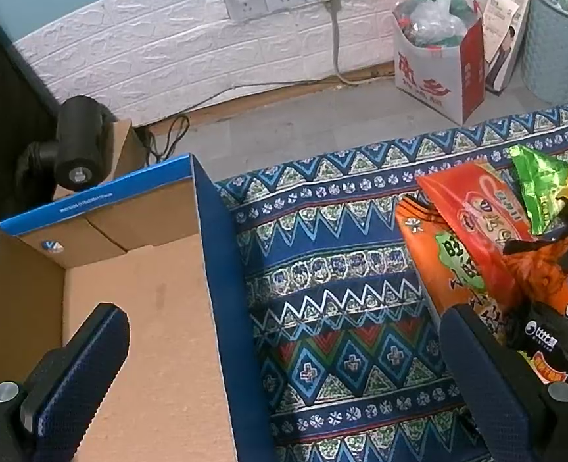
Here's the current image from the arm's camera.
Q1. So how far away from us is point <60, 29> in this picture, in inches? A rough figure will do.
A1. Depth: 28 inches.

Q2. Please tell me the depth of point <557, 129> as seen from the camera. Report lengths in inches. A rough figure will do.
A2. 14 inches or so.

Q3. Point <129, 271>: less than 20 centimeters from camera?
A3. no

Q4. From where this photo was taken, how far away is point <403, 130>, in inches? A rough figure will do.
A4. Depth: 34 inches.

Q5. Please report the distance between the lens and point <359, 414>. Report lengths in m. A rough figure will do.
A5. 0.28 meters or so.

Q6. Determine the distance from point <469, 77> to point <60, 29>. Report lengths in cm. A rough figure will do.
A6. I get 89 centimeters.

